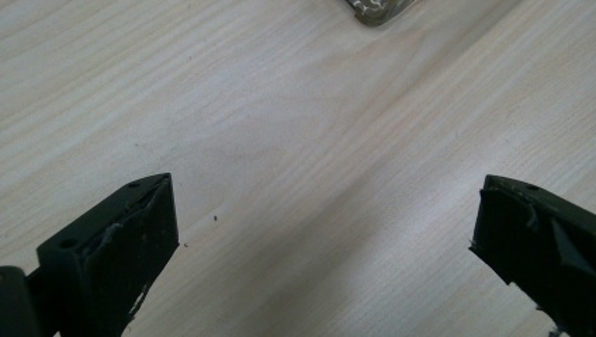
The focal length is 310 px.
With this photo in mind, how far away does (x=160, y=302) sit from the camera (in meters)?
0.125

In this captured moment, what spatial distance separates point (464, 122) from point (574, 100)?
0.191 ft

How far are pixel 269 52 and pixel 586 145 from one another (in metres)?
0.159

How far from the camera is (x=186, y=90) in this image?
0.463 feet

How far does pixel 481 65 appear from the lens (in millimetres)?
150

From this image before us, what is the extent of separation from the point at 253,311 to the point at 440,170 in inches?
4.07

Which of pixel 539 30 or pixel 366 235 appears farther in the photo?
pixel 539 30

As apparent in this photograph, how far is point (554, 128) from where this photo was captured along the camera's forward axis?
0.481 feet

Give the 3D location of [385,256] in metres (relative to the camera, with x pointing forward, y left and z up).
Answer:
(0.133, -0.038, -0.038)

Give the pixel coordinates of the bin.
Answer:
[376,11]

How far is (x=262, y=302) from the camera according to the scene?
127mm

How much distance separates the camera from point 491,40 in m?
0.153

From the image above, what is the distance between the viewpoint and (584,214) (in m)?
0.065

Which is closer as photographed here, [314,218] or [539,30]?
[314,218]

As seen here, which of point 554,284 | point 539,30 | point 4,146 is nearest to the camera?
point 554,284

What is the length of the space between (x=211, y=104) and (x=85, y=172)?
0.062m

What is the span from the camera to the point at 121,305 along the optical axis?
66 mm

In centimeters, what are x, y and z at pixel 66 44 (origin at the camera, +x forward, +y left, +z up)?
(14.2, 10.9, 5.9)
